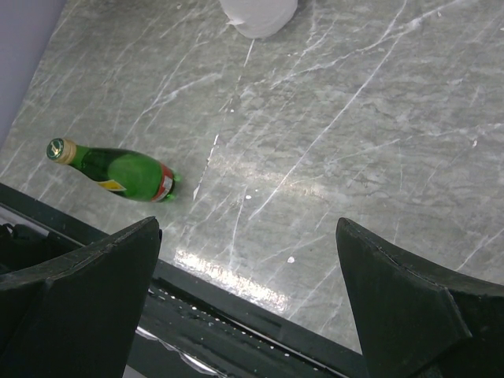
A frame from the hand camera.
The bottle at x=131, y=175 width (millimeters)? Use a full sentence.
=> To fit around the bottle at x=131, y=175, the fingers should spread 53 mm.
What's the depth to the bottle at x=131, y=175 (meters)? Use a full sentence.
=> The bottle at x=131, y=175 sits 0.41 m from the camera.
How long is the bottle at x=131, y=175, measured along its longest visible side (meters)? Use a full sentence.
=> The actual length of the bottle at x=131, y=175 is close to 0.18 m.
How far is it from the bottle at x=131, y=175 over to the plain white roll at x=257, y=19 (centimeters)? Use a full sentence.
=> As the crow flies, the bottle at x=131, y=175 to the plain white roll at x=257, y=19 is 29 cm.
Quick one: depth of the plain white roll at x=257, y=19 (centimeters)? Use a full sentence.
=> Looking through the camera, the plain white roll at x=257, y=19 is about 46 cm away.
